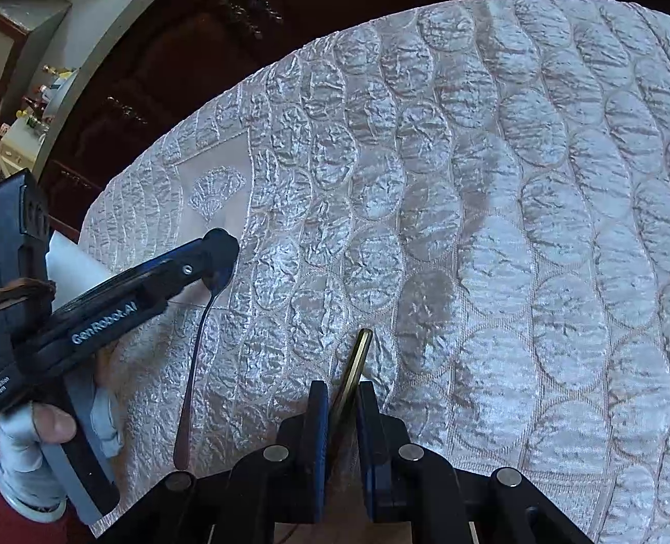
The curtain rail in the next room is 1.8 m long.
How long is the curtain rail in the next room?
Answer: 1.8 m
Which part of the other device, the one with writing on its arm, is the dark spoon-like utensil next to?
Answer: The tip of its arm
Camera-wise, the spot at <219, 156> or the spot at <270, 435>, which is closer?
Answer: The nearer to the camera, of the spot at <219, 156> and the spot at <270, 435>, is the spot at <270, 435>.
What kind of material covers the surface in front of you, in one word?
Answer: Fabric
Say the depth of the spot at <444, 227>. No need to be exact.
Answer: From the viewpoint of this photo, the spot at <444, 227> is 0.13 m away.
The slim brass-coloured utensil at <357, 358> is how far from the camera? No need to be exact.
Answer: The camera depth at the slim brass-coloured utensil at <357, 358> is 0.12 m.
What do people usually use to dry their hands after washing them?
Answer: A towel
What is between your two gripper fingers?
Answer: A slim gold-coloured rod or handle
